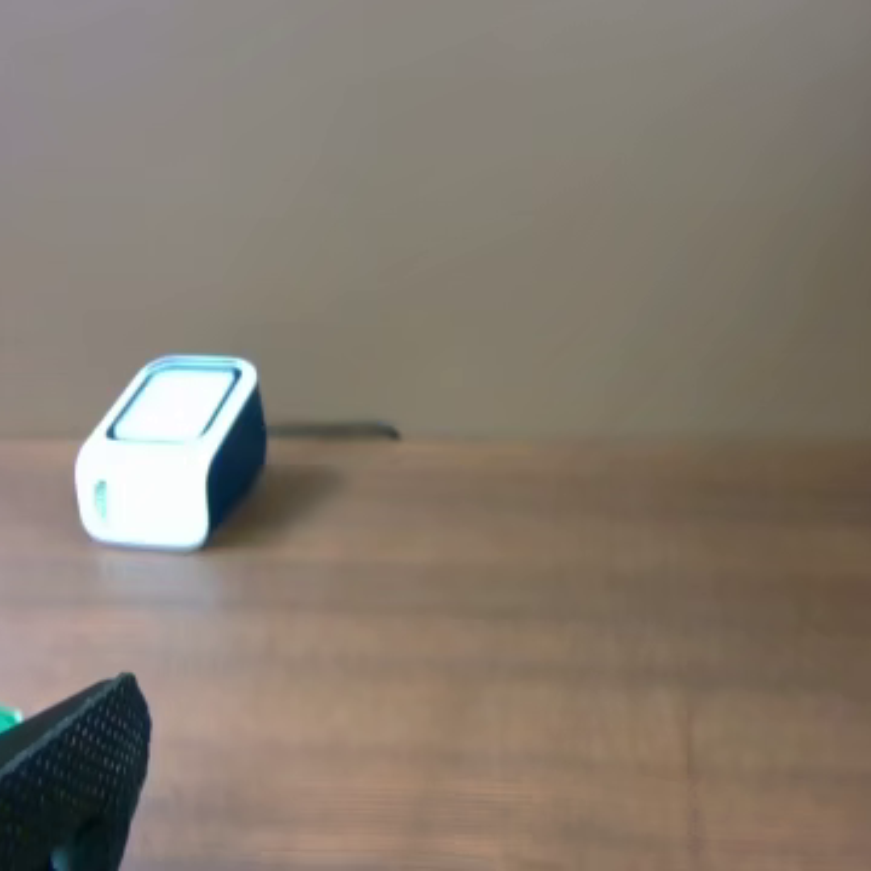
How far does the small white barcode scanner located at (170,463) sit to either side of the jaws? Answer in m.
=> Left 0.220 m.
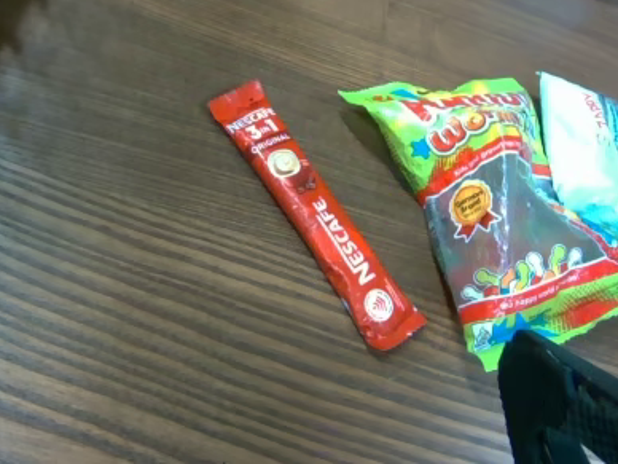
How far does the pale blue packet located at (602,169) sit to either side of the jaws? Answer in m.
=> Right 0.214 m.
